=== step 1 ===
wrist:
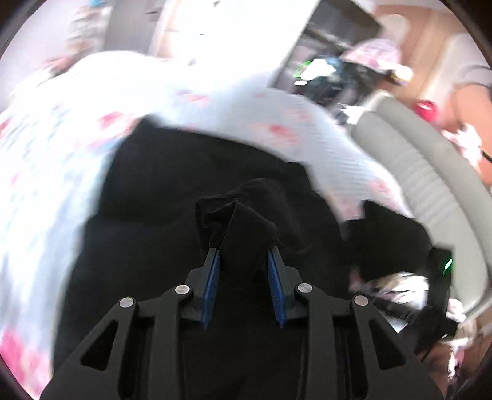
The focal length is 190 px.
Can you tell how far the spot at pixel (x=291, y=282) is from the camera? Around 88 mm.
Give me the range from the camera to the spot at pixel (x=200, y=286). Around 84 mm.
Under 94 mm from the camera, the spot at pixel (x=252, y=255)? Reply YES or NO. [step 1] NO.
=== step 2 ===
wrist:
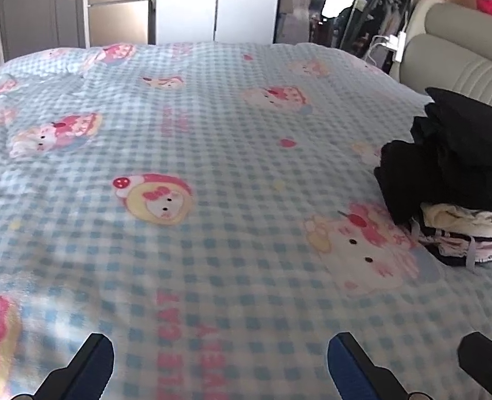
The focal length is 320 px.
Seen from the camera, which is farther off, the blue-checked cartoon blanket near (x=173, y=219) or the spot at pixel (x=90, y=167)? The spot at pixel (x=90, y=167).
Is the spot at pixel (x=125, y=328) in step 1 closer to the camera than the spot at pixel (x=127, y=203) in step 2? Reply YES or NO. YES.
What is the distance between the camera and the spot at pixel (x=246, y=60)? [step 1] Around 1626 mm.
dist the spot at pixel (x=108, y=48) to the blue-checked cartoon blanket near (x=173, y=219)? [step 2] Around 1009 mm.
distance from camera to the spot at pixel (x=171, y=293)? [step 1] Around 75 mm.
